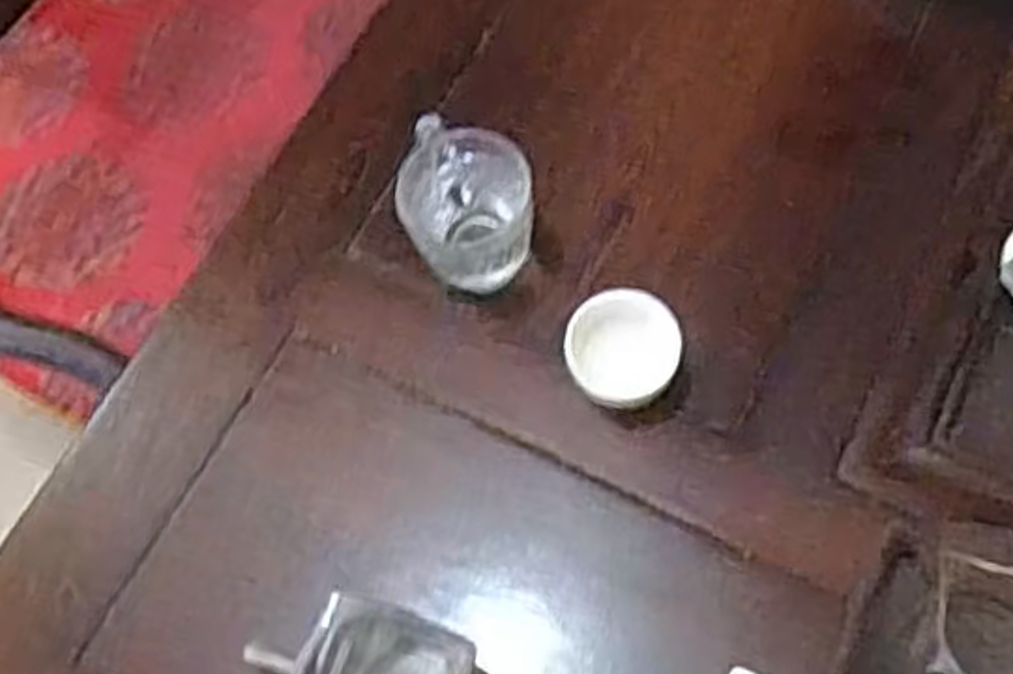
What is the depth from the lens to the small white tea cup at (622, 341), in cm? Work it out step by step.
Edges: (622, 287), (622, 411)
True size across the line of sight: about 7.1 cm
Apparent size = 411 - 287 = 124 px
Focal length: about 1220 px
Depth = focal length * true size / apparent size = 1220 * 7.1 / 124 = 69.9 cm
